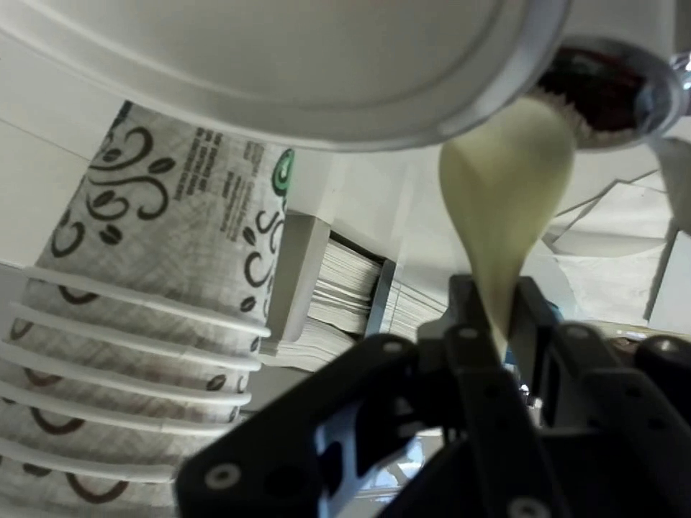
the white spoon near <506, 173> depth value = 14.8 cm
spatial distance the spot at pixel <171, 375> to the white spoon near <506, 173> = 12.1 cm
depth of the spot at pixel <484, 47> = 10.7 cm
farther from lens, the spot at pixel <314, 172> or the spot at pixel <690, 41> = the spot at pixel <314, 172>
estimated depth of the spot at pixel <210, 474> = 8.5 cm
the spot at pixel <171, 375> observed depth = 17.3 cm
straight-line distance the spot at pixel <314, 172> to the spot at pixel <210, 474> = 28.2 cm
